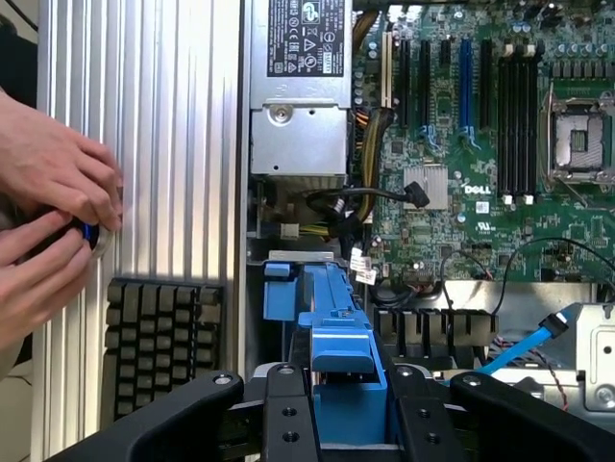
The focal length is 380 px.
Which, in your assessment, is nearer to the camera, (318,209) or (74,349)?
(318,209)

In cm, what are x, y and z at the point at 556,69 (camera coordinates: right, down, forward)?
(25.4, -16.8, 37.9)

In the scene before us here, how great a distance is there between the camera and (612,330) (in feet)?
0.99

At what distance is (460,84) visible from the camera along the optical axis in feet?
1.27

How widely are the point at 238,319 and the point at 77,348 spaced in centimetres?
29.8

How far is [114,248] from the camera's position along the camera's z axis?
432 millimetres

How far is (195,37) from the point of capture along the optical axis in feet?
1.40

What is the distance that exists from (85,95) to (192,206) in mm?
183

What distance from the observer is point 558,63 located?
38.2 cm

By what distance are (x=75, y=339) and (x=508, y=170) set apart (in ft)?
1.68

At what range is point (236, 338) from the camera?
24.7 centimetres

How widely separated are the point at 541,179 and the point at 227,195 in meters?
0.33

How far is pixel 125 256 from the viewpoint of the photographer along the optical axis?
0.43 meters

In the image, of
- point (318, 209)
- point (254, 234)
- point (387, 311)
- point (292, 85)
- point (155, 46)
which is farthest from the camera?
point (155, 46)

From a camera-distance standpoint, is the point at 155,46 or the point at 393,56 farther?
the point at 155,46

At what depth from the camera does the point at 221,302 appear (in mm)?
407

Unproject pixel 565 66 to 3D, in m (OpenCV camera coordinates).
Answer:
(0.262, -0.170, 0.379)

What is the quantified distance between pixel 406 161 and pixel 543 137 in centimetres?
14.0

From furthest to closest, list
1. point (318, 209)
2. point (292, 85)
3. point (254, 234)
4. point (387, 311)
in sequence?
point (318, 209) > point (387, 311) > point (254, 234) > point (292, 85)

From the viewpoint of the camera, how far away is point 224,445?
101 mm

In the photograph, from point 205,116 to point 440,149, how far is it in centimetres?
26.0

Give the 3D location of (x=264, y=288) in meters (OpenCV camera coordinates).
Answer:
(-0.029, 0.037, 0.261)
